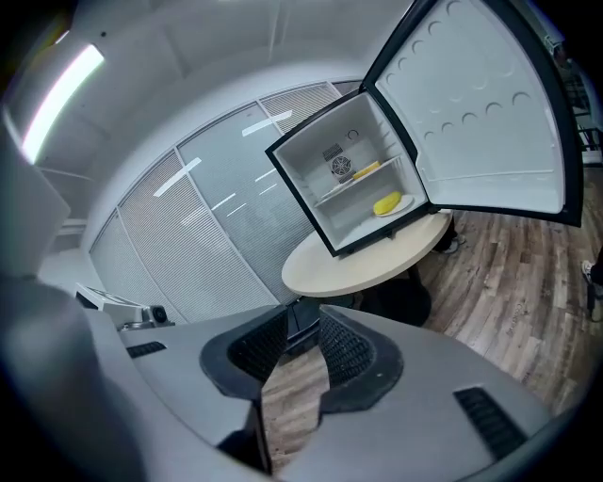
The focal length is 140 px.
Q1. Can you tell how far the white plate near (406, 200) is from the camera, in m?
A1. about 0.440 metres

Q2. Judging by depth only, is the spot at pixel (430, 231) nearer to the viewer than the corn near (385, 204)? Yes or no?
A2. yes

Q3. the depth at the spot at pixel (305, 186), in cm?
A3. about 57.2 centimetres

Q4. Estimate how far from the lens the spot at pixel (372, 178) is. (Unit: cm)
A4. about 57.7 centimetres

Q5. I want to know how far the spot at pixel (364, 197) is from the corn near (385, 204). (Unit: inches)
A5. about 6.6 inches

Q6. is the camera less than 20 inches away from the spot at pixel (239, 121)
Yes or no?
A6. no

